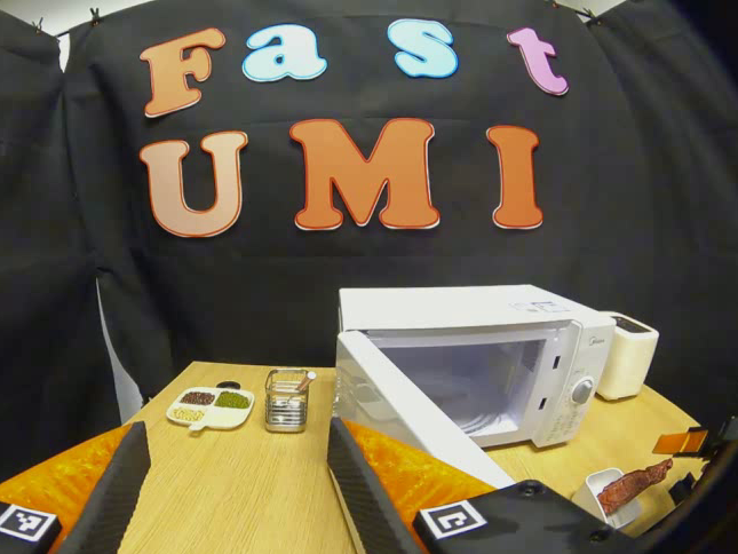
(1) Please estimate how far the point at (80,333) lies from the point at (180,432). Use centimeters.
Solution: Around 53.2 centimeters
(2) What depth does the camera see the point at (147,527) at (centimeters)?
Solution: Around 28.9 centimeters
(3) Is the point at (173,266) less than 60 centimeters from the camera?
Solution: No
